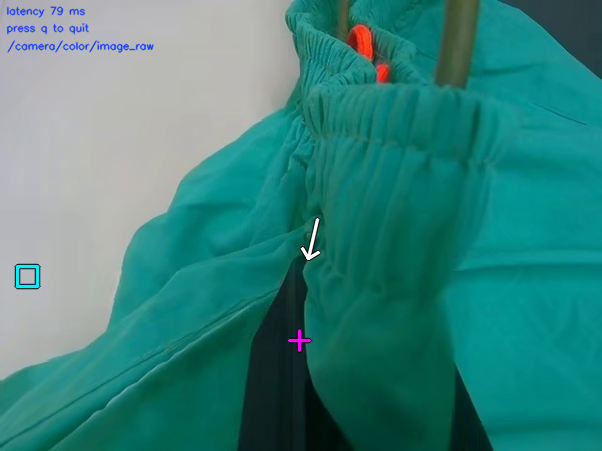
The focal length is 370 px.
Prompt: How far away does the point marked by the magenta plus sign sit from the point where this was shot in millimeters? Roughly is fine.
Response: 65

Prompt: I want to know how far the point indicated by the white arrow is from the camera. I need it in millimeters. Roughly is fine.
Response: 76

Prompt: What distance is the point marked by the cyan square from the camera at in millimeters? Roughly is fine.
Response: 210

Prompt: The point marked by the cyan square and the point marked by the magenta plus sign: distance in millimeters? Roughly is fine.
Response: 213

